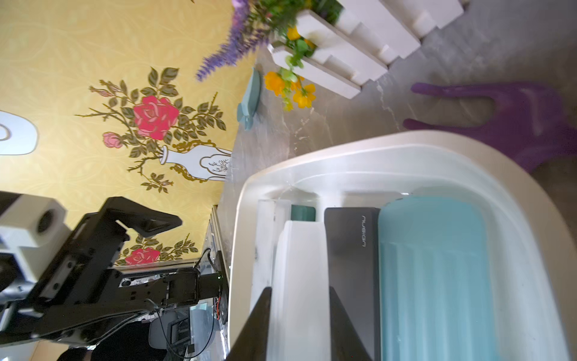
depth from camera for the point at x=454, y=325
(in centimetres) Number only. 14.1
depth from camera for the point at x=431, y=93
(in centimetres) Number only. 18.6
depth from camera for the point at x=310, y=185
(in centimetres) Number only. 29.1
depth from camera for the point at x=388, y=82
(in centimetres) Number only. 22.6
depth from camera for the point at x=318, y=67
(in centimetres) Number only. 21.8
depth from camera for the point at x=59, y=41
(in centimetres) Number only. 47.7
